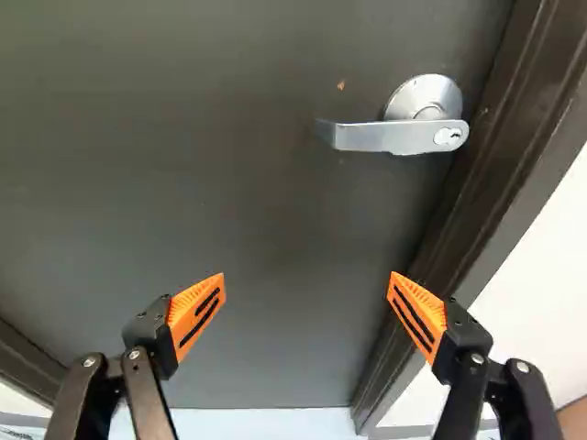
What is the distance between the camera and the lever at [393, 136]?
7.7 inches.

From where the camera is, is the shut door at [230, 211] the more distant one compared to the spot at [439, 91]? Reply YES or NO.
YES.

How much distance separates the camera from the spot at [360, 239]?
13.9 inches.

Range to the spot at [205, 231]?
13.5 inches.

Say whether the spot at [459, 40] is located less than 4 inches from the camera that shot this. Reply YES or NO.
NO.

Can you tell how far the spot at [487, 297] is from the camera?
15.3 inches.

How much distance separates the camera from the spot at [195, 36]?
8.2 inches.

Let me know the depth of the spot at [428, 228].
13.3 inches.

